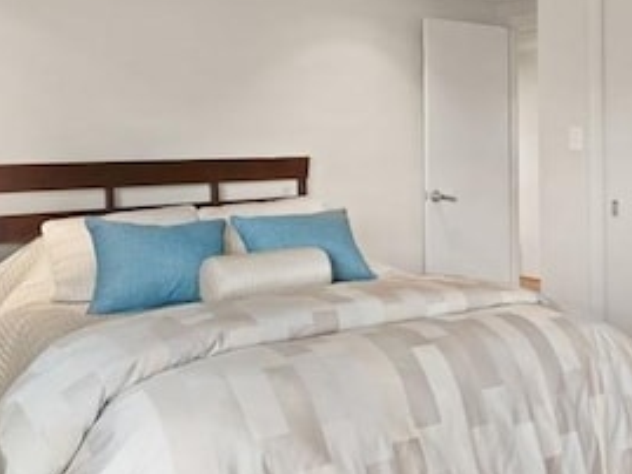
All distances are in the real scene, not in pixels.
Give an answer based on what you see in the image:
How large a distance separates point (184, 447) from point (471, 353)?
2.74 feet

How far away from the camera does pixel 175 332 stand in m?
2.11

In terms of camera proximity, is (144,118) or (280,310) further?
(144,118)

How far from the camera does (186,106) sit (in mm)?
4042

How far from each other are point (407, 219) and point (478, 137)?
2.38ft

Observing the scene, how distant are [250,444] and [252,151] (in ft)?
8.83

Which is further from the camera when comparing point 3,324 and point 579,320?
point 3,324

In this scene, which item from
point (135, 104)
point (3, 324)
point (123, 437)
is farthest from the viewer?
point (135, 104)

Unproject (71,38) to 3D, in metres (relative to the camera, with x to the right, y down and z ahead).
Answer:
(-1.20, -0.99, 3.67)

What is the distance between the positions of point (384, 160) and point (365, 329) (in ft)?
8.55

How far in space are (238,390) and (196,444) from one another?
0.55 ft

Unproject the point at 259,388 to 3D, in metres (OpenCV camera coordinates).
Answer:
(-0.13, 0.35, 1.86)

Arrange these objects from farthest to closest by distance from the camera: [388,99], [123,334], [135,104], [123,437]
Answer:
[388,99] → [135,104] → [123,334] → [123,437]

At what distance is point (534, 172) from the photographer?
6.13 m

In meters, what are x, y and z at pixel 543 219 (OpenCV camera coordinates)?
(1.30, -0.11, 4.16)

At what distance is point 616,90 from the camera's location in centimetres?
369

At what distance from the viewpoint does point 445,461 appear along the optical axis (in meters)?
1.97

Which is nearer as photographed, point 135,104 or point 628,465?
point 628,465

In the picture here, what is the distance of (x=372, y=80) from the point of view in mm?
4647

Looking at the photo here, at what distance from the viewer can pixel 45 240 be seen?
10.7 ft

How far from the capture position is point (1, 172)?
11.5 feet

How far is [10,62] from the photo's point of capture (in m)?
3.52

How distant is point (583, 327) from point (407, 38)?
2.87 metres
